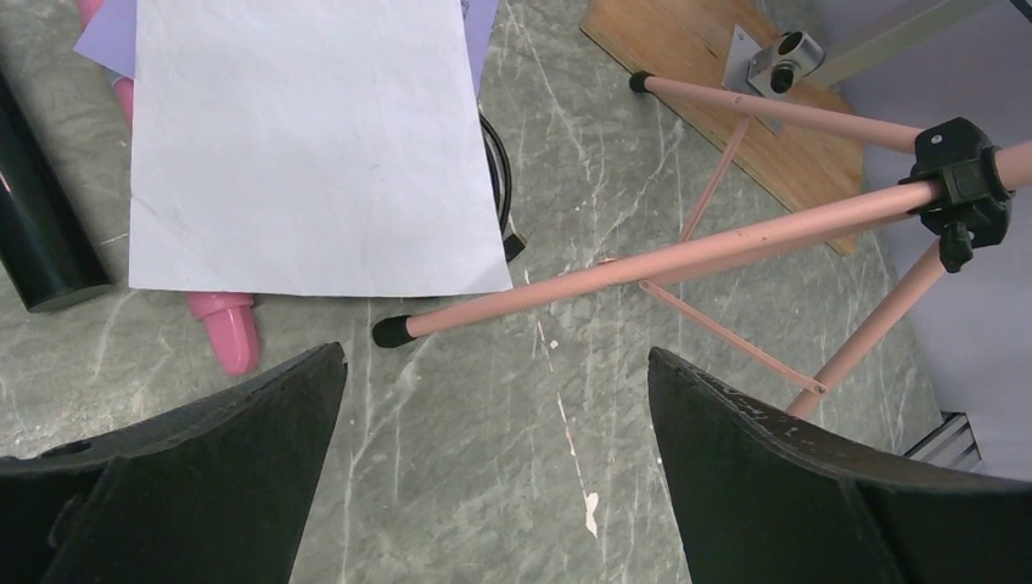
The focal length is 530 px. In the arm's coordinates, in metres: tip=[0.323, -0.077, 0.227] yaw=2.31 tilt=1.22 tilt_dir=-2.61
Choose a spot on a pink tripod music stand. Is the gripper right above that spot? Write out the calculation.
Pink tripod music stand: pixel (965, 179)
Where the gripper would land: (339, 402)
Offset right in the picture ≈ 0.203 m
Offset up in the picture ≈ 0.089 m
Picture right, in the arm's axes = (cos(yaw), sin(yaw)) = (cos(2.31), sin(2.31)) = (-0.674, 0.739)
Picture up, in the arm's axes = (-sin(yaw), cos(yaw)) = (-0.739, -0.674)
Move = offset right · picture right + offset up · picture up = 0.203 · (-0.674, 0.739) + 0.089 · (-0.739, -0.674) = (-0.203, 0.090) m
Goal = tip + move = (0.323, -0.077) + (-0.203, 0.090) = (0.120, 0.013) m
Distance to move = √((-0.203)² + 0.090²) = 0.222 m
Lined up (within 0.02 m)? 0.222 ≥ 0.02, so no
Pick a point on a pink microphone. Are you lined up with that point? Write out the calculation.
Pink microphone: pixel (220, 309)
Where the gripper would land: (339, 402)
Offset right in the picture ≈ -0.073 m
Offset up in the picture ≈ 0.043 m
Picture right, in the arm's axes = (cos(yaw), sin(yaw)) = (cos(2.31), sin(2.31)) = (-0.674, 0.739)
Picture up, in the arm's axes = (-sin(yaw), cos(yaw)) = (-0.739, -0.674)
Move = offset right · picture right + offset up · picture up = -0.073 · (-0.674, 0.739) + 0.043 · (-0.739, -0.674) = (0.017, -0.083) m
Goal = tip + move = (0.323, -0.077) + (0.017, -0.083) = (0.340, -0.160) m
Distance to move = √(0.017² + (-0.083)²) = 0.085 m
Lined up (within 0.02 m)? 0.085 ≥ 0.02, so no
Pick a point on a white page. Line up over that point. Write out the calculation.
White page: pixel (313, 181)
Where the gripper would land: (339, 402)
Offset right in the picture ≈ -0.037 m
Offset up in the picture ≈ 0.121 m
Picture right, in the arm's axes = (cos(yaw), sin(yaw)) = (cos(2.31), sin(2.31)) = (-0.674, 0.739)
Picture up, in the arm's axes = (-sin(yaw), cos(yaw)) = (-0.739, -0.674)
Move = offset right · picture right + offset up · picture up = -0.037 · (-0.674, 0.739) + 0.121 · (-0.739, -0.674) = (-0.064, -0.109) m
Goal = tip + move = (0.323, -0.077) + (-0.064, -0.109) = (0.259, -0.186) m
Distance to move = √((-0.064)² + (-0.109)²) = 0.126 m
Lined up before the move (within 0.02 m)? 0.126 ≥ 0.02, so no
